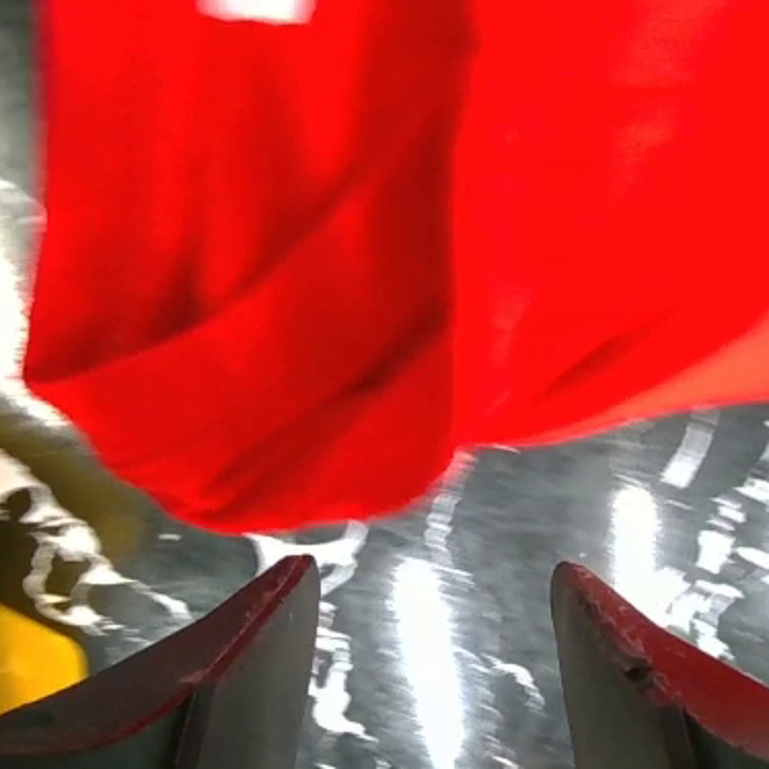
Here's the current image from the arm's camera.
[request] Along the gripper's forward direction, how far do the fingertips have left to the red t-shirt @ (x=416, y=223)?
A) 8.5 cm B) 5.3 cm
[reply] B
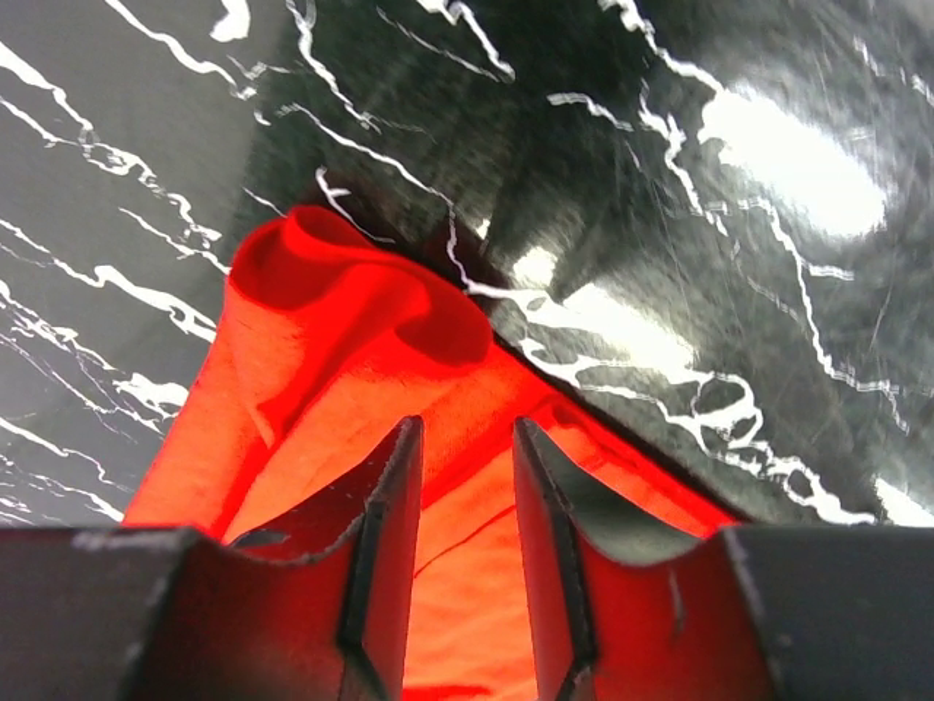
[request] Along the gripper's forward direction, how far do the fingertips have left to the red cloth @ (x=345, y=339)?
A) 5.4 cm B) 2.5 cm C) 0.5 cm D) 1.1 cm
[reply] B
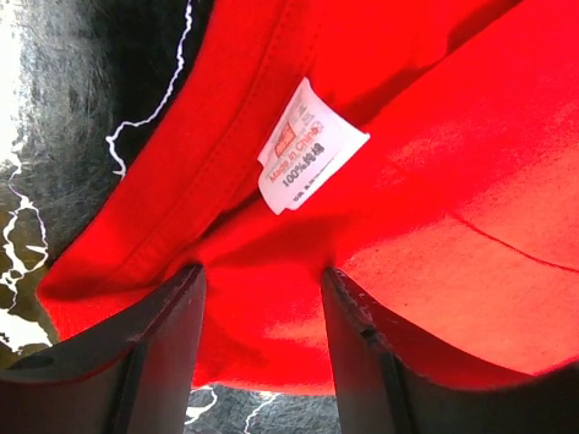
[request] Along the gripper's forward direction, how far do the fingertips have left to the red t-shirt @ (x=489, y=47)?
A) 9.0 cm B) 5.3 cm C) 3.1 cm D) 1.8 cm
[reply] C
